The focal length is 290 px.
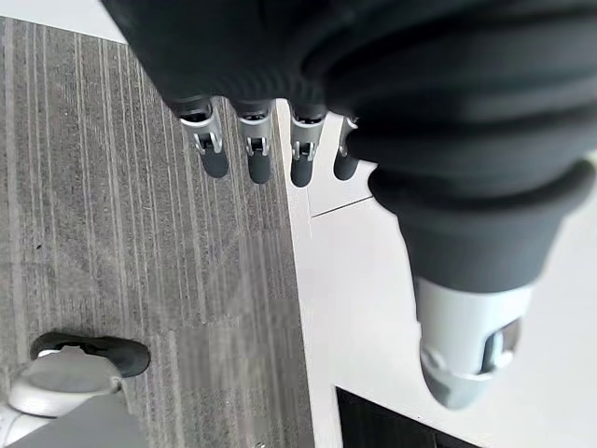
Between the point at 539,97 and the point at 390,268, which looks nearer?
the point at 539,97

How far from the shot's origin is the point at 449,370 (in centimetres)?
6.8

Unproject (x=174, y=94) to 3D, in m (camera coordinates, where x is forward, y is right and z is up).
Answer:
(0.082, -0.036, 0.041)

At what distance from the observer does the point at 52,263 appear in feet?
1.65

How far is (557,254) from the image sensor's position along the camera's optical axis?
1.048 feet

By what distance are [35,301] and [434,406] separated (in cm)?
67.5

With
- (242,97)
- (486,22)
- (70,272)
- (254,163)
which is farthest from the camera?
(70,272)

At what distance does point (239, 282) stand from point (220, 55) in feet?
2.10

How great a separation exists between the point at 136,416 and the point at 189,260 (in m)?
0.30

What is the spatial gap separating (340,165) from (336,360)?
1.930 ft

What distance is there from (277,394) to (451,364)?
0.72m

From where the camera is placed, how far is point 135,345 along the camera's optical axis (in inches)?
21.32

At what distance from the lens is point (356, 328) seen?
59.8 cm

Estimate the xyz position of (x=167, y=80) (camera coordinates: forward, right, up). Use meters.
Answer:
(0.074, -0.035, 0.041)

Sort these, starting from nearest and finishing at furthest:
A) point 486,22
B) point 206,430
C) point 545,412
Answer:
point 486,22 → point 545,412 → point 206,430

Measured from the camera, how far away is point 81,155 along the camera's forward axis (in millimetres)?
540

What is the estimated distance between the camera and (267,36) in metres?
0.05

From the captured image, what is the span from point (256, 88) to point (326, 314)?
0.65 metres

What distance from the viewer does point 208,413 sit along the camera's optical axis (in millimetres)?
607

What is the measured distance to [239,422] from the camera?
64.0 cm

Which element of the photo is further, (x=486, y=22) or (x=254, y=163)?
(x=254, y=163)

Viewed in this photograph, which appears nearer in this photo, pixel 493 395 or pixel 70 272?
pixel 493 395

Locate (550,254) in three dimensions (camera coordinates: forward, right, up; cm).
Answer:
(32.5, 27.8, -1.5)
